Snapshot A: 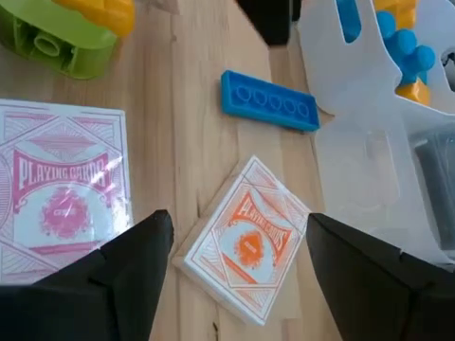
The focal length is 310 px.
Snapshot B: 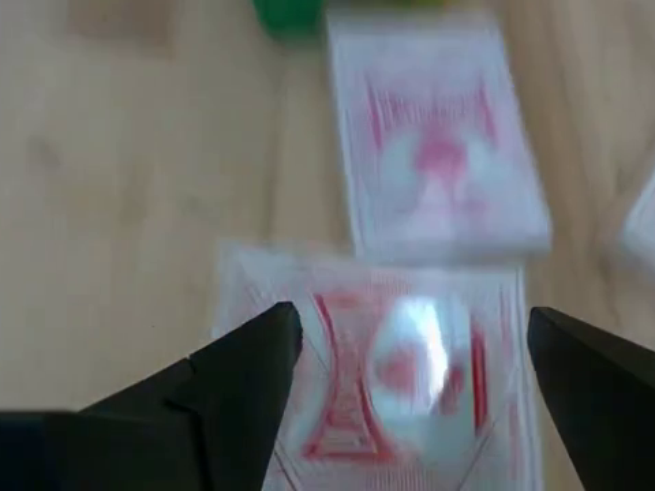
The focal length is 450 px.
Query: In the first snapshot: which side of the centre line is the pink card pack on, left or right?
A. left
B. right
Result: A.
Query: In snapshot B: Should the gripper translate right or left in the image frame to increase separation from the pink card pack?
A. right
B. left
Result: B.
